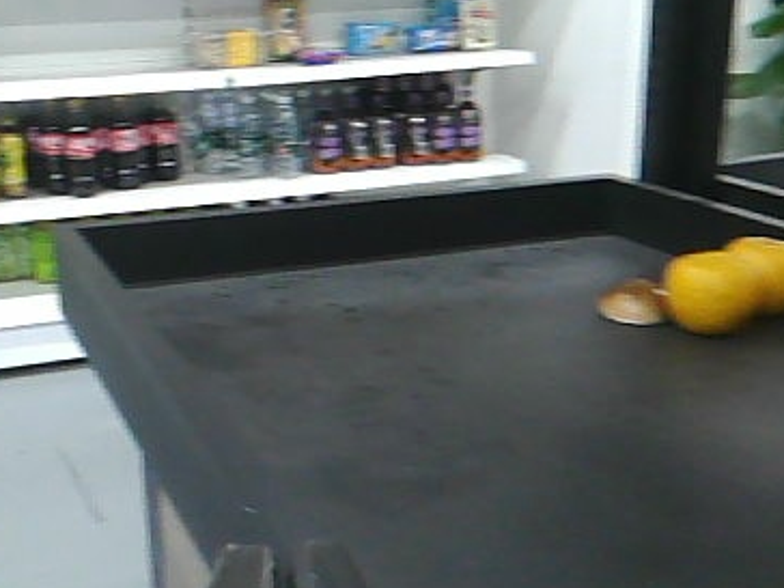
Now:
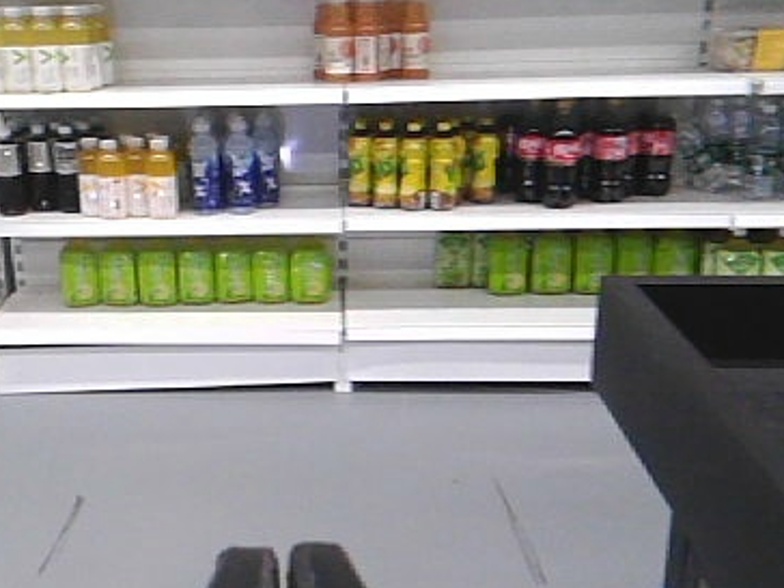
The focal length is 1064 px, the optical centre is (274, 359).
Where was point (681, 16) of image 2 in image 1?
[166, 21]
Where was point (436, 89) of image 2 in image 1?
out of view
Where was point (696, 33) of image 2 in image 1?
[180, 36]
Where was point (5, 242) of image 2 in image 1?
out of view
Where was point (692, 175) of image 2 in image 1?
[197, 161]
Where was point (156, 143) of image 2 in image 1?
out of view
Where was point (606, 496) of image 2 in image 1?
hidden
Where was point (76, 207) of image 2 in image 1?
out of view
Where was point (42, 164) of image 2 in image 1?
out of view
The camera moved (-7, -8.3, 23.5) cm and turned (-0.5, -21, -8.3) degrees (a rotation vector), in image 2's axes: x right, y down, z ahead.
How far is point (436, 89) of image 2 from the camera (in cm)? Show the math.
Same point in image 1: out of view, so can't triangulate
Depth by eye ≈ 238.7 cm
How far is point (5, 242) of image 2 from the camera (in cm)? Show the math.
Same point in image 1: out of view, so can't triangulate
Depth by eye ≈ 285.0 cm
